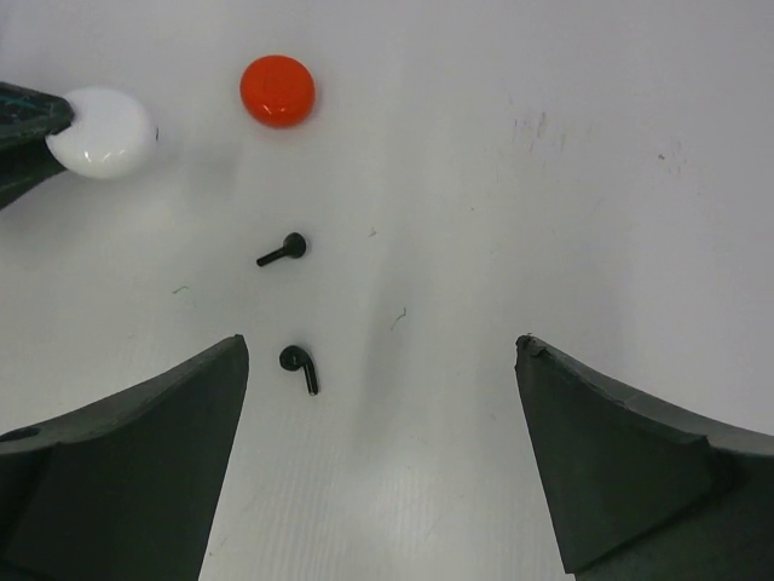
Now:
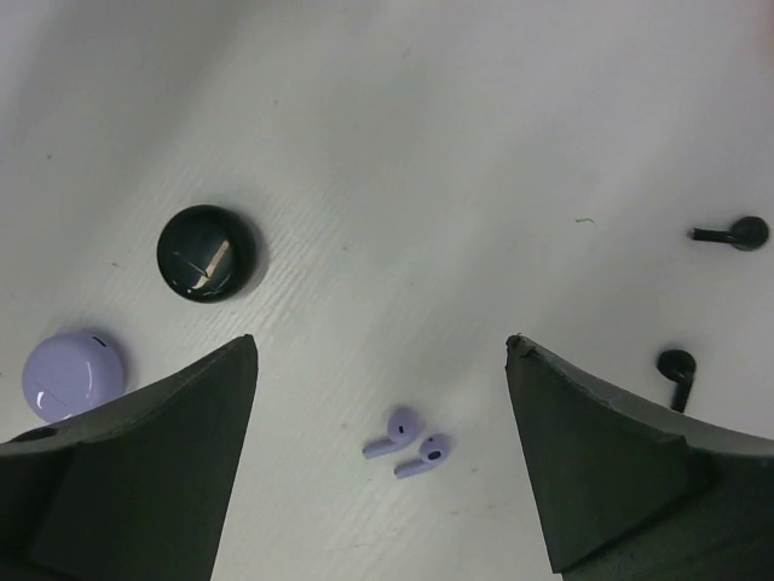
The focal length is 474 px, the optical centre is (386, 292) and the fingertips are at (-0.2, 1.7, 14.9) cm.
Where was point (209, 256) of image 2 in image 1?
out of view
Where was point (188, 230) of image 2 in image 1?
out of view
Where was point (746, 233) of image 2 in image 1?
[290, 244]
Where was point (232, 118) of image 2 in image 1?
out of view
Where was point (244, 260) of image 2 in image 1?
out of view
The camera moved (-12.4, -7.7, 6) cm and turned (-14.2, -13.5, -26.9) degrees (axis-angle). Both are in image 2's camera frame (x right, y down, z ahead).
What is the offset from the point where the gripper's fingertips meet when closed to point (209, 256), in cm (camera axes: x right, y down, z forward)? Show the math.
Same point in image 1: out of view, so can't triangulate
Depth ≈ 22.7 cm
Right of the camera = (x - centre x) × depth / focal length = (209 - 386) × 22.7 / 474 = -8.5 cm
Down from the camera = (y - centre y) × depth / focal length = (256 - 292) × 22.7 / 474 = -1.7 cm
Offset = (right, down, depth) - fingertips = (-8.5, -1.7, 22.7) - (-0.2, 1.7, 14.9) = (-8.3, -3.4, 7.8) cm
Is that point where the fingertips would close? no
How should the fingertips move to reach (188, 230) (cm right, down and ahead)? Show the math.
Same point in image 1: out of view, so can't triangulate
Depth ≈ 22.7 cm
Right of the camera = (x - centre x) × depth / focal length = (188 - 386) × 22.7 / 474 = -9.5 cm
Down from the camera = (y - centre y) × depth / focal length = (230 - 292) × 22.7 / 474 = -3.0 cm
Offset = (right, down, depth) - fingertips = (-9.5, -3.0, 22.7) - (-0.2, 1.7, 14.9) = (-9.3, -4.7, 7.8) cm
Is that point where the fingertips would close? no
